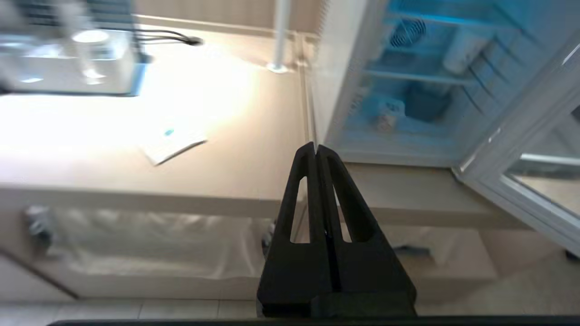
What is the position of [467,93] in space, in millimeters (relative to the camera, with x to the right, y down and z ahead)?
(408, -170, 679)

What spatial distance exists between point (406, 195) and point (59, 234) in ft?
3.42

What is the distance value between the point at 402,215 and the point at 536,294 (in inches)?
57.44

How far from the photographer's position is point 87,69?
0.71 metres

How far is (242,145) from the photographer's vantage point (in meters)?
0.71

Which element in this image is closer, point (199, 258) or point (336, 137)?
point (336, 137)

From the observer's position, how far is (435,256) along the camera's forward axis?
1.07 metres

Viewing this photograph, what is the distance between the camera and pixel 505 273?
1.10m

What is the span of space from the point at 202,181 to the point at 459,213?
0.58m

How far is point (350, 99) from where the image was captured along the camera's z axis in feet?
1.81

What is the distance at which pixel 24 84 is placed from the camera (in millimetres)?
713

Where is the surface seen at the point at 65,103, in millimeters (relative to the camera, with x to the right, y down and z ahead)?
(-557, -158, 724)

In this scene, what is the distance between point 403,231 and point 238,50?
81.5 centimetres

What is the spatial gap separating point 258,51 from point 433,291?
116.7 centimetres

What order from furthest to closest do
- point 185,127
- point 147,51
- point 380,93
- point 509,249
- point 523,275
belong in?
point 523,275 → point 509,249 → point 147,51 → point 380,93 → point 185,127

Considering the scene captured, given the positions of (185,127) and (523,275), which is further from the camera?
(523,275)

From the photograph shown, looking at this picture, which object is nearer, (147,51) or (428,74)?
(428,74)

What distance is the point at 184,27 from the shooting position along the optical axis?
1.01 meters

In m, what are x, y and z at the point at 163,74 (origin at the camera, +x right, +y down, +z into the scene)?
(-0.364, -0.265, 0.844)

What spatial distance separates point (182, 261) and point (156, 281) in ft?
0.50

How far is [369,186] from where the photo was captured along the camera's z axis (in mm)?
682

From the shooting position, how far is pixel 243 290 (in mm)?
1175

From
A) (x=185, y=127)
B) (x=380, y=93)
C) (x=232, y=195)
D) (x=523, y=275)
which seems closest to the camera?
(x=232, y=195)
